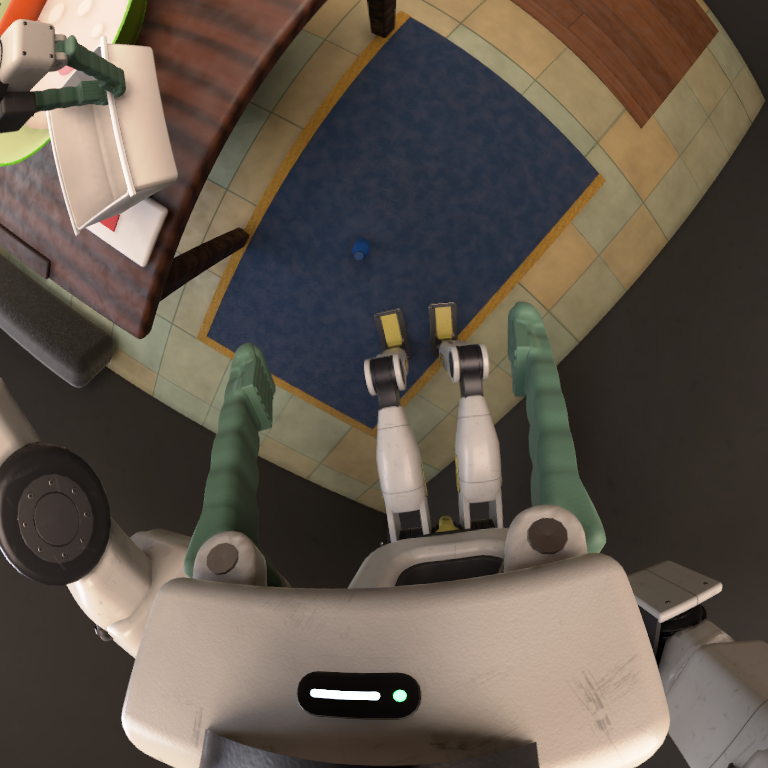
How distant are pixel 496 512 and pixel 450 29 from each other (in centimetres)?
147.0

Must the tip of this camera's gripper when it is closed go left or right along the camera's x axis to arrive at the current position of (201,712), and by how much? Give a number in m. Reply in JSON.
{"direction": "left", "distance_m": 0.031}

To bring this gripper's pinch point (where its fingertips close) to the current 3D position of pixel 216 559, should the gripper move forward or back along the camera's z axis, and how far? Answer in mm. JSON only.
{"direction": "back", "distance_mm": 105}

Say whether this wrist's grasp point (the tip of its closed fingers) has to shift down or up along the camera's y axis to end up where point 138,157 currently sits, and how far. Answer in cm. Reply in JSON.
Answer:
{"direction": "up", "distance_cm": 22.0}

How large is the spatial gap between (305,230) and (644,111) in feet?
4.629

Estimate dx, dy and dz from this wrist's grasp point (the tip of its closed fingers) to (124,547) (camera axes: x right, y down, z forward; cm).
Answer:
(-21.5, 15.4, 3.2)

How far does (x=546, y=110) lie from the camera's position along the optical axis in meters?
0.842

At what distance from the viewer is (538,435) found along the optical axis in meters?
0.098

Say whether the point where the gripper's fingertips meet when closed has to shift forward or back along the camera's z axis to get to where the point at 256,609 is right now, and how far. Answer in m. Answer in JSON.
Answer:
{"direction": "back", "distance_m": 0.125}

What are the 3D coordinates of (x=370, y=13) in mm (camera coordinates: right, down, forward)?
(-38, -1037, 572)

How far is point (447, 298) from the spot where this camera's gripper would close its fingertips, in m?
1.142

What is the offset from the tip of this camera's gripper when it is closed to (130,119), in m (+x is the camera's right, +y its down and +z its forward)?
(-0.268, -0.260, 0.043)

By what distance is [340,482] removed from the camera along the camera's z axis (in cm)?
185.5

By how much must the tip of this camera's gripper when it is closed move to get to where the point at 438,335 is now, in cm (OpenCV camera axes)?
(20.6, -16.5, 112.2)

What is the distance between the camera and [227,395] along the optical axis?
0.465ft

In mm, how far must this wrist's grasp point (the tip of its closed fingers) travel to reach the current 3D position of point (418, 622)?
141

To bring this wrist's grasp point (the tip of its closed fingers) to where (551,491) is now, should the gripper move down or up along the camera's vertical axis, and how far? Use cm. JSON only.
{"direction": "down", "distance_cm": 4.5}

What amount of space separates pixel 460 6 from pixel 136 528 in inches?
88.92

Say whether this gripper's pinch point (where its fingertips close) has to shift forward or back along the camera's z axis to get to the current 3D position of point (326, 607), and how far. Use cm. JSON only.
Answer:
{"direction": "back", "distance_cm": 12.5}

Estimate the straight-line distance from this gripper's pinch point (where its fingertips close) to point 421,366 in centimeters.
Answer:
125.5
